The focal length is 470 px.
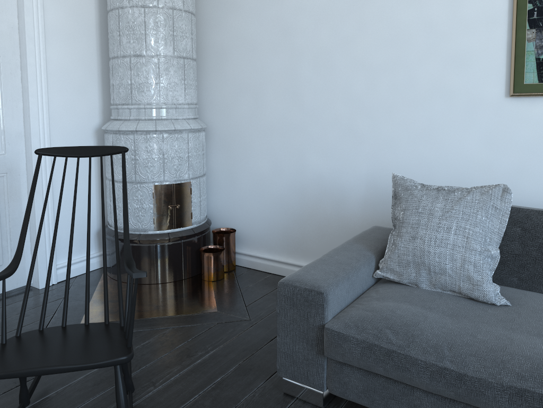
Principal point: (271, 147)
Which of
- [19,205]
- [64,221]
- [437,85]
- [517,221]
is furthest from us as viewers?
[64,221]

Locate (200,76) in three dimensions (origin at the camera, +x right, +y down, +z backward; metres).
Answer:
(-0.54, -0.55, -3.54)

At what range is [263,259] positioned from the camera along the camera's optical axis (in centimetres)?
334

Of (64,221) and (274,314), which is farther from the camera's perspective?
(64,221)

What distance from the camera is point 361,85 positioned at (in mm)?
2831

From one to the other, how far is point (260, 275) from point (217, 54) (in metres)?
1.62

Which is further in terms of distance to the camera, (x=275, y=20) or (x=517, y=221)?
(x=275, y=20)

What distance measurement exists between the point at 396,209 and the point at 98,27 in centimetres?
246

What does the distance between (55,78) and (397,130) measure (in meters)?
2.23

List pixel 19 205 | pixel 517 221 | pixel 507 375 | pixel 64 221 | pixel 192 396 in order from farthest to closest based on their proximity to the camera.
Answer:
pixel 64 221 → pixel 19 205 → pixel 517 221 → pixel 192 396 → pixel 507 375

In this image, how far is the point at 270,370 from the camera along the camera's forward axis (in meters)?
2.09

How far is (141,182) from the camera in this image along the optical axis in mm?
3070

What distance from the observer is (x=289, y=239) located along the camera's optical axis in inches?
127

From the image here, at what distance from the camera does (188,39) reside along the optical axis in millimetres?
3209

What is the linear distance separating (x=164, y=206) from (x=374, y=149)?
141 cm

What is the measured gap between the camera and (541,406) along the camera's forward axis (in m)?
1.35

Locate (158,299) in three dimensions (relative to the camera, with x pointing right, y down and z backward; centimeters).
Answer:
(-69, 93, -286)

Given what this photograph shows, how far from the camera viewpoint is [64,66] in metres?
3.15

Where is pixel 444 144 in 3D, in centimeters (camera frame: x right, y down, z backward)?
(96, -2, -259)

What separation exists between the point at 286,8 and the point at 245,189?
1.30m

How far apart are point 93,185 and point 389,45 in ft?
7.39

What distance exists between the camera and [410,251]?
201 centimetres

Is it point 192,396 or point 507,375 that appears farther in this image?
point 192,396
